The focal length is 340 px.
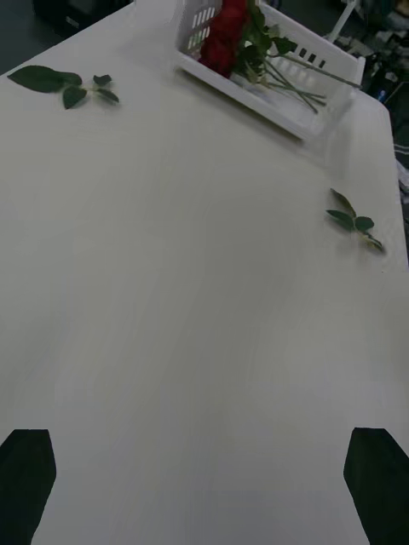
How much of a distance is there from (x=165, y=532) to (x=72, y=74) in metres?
0.626

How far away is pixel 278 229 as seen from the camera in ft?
1.680

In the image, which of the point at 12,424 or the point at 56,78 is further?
the point at 56,78

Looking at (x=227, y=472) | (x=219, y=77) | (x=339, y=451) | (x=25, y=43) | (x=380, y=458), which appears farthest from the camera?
(x=25, y=43)

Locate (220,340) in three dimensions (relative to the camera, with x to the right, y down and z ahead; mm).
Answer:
(20, 76, 378)

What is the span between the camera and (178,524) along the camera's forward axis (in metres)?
0.273

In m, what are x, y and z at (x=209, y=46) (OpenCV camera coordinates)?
(0.013, -0.449, 0.655)

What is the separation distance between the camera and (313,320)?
439 mm

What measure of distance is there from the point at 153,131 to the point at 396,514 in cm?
55.6

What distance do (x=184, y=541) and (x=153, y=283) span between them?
0.243 meters

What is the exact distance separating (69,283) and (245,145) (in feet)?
1.359

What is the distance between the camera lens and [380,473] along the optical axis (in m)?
0.087

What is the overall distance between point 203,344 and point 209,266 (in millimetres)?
105

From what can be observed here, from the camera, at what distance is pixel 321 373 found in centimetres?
40.0

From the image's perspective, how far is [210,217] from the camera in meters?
0.477

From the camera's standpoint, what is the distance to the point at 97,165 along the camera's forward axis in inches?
18.06

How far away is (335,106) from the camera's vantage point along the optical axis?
27.47 inches

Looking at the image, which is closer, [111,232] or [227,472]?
[227,472]

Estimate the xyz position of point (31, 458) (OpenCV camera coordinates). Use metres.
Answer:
(-0.048, 0.053, 0.093)

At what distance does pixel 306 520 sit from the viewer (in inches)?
12.09

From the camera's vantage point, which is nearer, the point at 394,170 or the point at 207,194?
the point at 207,194

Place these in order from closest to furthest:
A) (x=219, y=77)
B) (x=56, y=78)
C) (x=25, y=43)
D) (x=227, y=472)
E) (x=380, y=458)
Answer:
(x=380, y=458) → (x=227, y=472) → (x=56, y=78) → (x=219, y=77) → (x=25, y=43)

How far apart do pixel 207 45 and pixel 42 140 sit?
41.0 cm
